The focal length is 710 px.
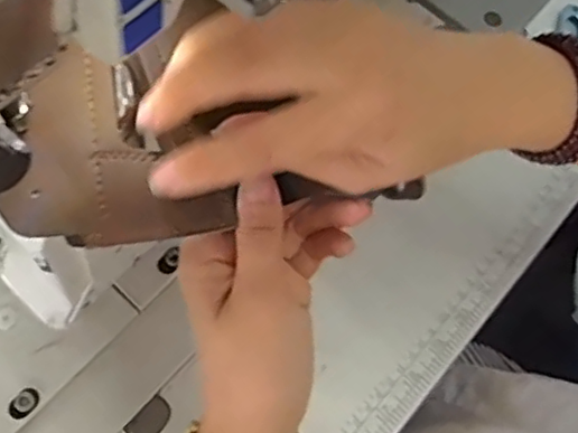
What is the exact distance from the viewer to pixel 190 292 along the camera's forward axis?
0.929 ft

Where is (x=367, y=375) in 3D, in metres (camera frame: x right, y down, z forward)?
(0.046, 0.093, 0.426)

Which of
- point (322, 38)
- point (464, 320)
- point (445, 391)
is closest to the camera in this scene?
point (322, 38)

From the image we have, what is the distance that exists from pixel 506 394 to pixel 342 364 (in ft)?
0.354

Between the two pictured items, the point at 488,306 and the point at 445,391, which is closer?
the point at 488,306

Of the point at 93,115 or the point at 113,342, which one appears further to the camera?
the point at 113,342

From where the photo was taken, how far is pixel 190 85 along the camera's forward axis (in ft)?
0.736

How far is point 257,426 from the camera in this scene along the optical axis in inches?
11.02

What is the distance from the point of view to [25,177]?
0.247m

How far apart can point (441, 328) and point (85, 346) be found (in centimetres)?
21.1

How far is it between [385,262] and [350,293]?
0.031m

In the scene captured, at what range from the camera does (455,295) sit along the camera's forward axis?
0.445 m

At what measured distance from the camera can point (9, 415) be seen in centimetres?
38.6

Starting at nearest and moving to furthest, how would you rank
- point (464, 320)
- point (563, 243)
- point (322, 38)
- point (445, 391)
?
point (322, 38) → point (464, 320) → point (445, 391) → point (563, 243)

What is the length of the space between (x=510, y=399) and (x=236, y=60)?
31.3 centimetres

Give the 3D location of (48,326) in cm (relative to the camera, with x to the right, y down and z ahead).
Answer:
(-13.5, 6.1, 39.9)

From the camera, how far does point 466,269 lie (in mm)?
450

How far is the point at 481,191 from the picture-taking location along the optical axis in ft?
1.530

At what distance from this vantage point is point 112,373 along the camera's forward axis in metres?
0.405

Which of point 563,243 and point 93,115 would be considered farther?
point 563,243

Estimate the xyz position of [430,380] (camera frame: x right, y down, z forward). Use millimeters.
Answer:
(83, 96, 427)

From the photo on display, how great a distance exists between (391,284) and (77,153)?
0.245 meters

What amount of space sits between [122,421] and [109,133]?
20.8 cm
